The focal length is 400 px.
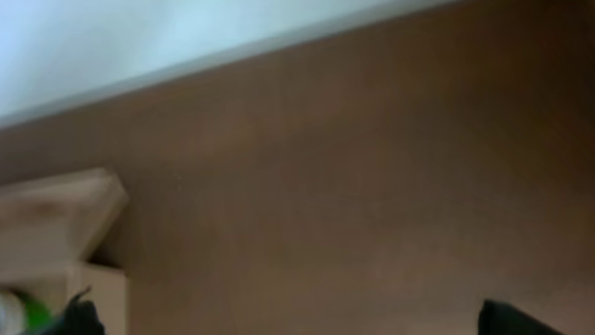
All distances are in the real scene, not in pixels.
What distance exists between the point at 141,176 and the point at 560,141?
1.803 feet

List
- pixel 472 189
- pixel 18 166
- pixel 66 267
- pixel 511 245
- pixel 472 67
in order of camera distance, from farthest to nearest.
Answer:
pixel 18 166, pixel 472 67, pixel 472 189, pixel 511 245, pixel 66 267

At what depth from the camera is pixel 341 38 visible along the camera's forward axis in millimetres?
591

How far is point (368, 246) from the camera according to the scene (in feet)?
1.552

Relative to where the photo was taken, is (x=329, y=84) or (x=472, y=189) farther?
(x=329, y=84)

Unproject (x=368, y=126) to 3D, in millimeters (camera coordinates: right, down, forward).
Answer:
(95, -55, 533)

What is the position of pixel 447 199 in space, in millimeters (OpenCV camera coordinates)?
(183, 39, 482)

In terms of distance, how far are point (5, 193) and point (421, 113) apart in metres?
0.601

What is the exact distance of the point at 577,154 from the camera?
482 mm

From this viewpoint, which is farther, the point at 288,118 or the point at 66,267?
the point at 288,118

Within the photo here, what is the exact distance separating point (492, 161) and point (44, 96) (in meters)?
0.635

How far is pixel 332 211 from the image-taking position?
495 millimetres

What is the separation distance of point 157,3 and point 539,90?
0.502m

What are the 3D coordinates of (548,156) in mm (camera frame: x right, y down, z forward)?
(309, -13, 486)

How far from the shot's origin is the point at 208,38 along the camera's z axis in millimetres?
562

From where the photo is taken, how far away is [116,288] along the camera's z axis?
1.528ft

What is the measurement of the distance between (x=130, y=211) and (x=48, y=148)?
18.3 cm

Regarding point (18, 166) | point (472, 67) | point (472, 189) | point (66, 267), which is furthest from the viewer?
point (18, 166)

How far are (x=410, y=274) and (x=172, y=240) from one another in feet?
0.982

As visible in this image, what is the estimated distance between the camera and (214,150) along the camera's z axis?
54.9cm

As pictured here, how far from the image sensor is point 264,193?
0.516 meters

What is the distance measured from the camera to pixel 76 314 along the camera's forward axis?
0.083 m
